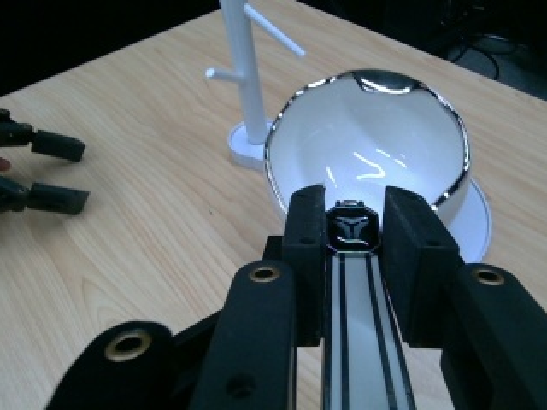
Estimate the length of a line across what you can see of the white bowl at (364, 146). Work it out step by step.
Real size ≈ 12.9 cm
Edge pixels: (265, 140), (469, 149)
Apparent size = √((469 - 265)² + (149 - 140)²) = 204 px
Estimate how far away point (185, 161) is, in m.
0.37
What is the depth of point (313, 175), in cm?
30.3
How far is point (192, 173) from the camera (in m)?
0.36
